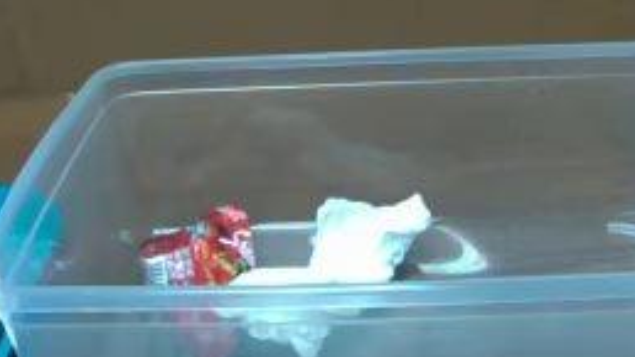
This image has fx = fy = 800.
Find which of the spot at pixel column 572, row 244 and the spot at pixel column 143, row 308 lies farther from the camera.
The spot at pixel column 572, row 244.
What is the distance between the camera and the spot at pixel column 262, row 131?
Approximately 41.3 centimeters.
Find the distance between the spot at pixel column 281, row 304 and the camera.
Approximately 24.8 centimeters.
